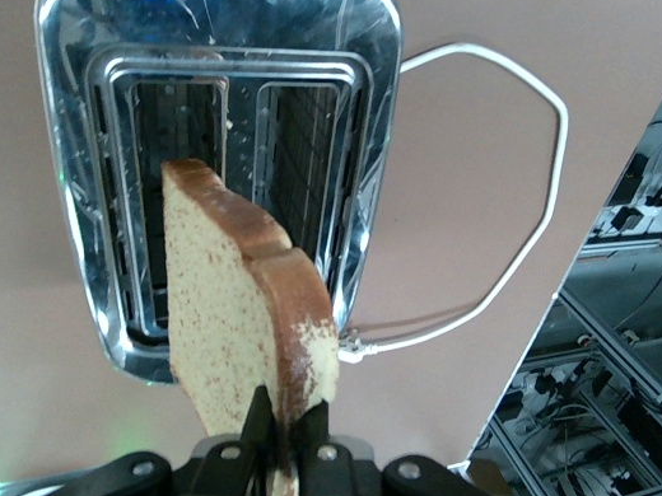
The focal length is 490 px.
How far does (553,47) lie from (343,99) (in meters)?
0.323

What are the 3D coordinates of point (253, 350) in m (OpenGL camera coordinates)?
(-0.024, -0.032, -0.154)

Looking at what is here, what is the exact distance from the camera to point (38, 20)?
0.173 meters

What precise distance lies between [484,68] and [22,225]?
420 millimetres

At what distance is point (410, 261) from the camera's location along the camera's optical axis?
0.559m

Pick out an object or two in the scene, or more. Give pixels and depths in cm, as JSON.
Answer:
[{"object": "cream toaster", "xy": [355, 96], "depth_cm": 22.4}, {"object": "bread", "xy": [241, 312], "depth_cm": 15.8}]

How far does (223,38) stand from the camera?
19.1 centimetres

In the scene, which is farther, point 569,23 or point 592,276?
point 592,276

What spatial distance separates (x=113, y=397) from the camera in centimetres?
55.1

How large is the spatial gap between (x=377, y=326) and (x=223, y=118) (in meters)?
0.437

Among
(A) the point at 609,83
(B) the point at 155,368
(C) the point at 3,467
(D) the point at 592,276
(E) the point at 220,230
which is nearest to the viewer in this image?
(E) the point at 220,230

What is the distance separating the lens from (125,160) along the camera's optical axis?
0.212m

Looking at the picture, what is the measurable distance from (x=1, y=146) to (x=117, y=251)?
199mm

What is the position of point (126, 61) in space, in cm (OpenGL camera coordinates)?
(-7.9, 7.2, -18.7)

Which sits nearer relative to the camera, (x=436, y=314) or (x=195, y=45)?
(x=195, y=45)

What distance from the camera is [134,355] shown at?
283 mm

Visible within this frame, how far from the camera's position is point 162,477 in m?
0.109

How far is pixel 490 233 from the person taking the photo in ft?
1.872
